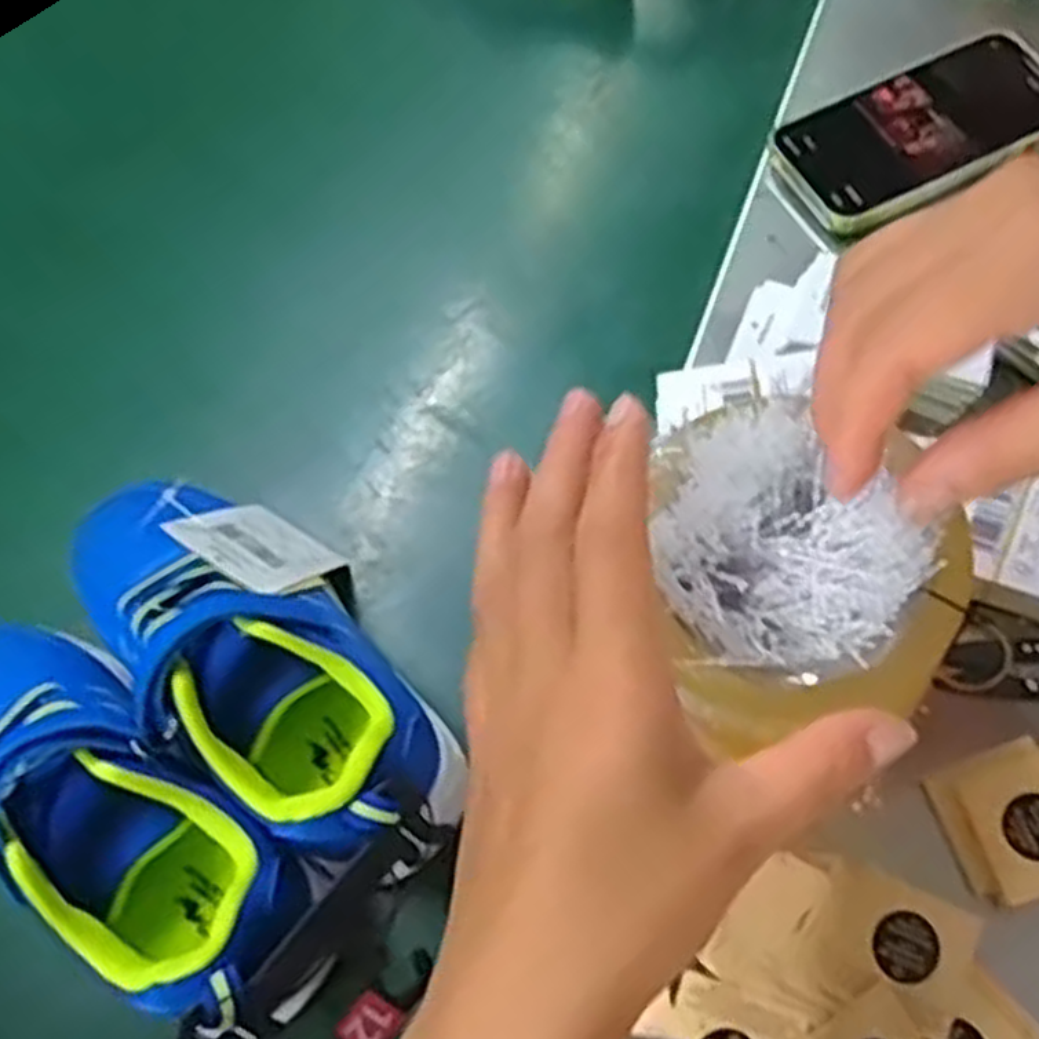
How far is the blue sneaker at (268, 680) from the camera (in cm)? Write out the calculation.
Edges: (139, 486), (399, 883)
True size across the view ≈ 18.2 cm
Size in pixels = √((399 − 139)² + (883 − 486)²) = 475 px
Focal length ≈ 1050 px
Distance from the camera = focal length × true size ÷ size in pixels = 1050 × 18.2 ÷ 475 = 40.2 cm
